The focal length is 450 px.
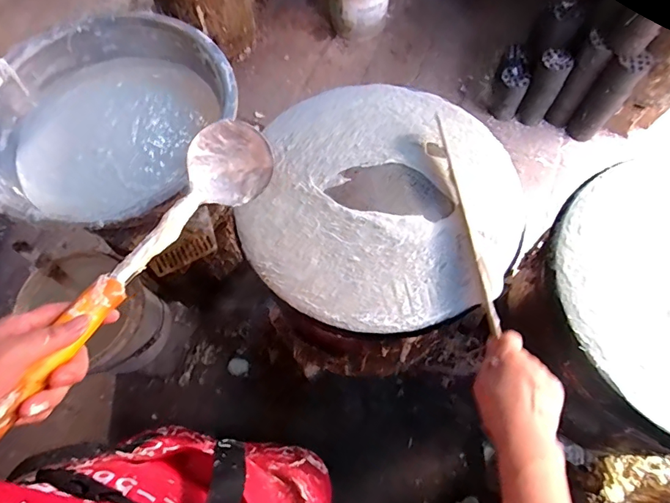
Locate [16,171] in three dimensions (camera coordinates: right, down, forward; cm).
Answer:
(-63.6, -16.1, 89.7)

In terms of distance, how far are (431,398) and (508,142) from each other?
978 mm

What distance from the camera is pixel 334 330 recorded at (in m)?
0.54

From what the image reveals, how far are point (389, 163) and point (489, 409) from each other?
0.33m

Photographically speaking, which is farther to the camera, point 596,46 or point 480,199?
point 596,46

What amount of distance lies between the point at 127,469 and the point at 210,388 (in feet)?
3.22

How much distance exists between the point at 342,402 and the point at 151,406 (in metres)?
0.57

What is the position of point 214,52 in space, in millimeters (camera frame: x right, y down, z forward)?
(-250, -415, 934)

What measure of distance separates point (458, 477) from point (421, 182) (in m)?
0.93

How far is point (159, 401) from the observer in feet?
4.34

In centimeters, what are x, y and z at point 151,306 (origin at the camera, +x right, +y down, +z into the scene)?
(-41.6, 12.4, 101.5)

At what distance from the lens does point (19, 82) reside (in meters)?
0.96

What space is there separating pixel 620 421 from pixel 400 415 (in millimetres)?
852

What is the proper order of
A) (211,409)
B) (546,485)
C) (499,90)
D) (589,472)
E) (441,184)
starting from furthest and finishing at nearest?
(499,90) → (211,409) → (589,472) → (441,184) → (546,485)

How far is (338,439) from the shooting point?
1.38m

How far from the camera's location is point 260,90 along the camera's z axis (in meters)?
1.93

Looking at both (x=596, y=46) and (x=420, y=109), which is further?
(x=596, y=46)

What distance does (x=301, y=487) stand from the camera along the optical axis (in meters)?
0.59

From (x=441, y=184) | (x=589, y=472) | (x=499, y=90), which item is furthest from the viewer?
(x=499, y=90)

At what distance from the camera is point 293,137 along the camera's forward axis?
0.64 meters

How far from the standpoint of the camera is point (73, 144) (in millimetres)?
923

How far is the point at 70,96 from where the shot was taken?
0.98 meters

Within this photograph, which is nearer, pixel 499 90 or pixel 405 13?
pixel 499 90
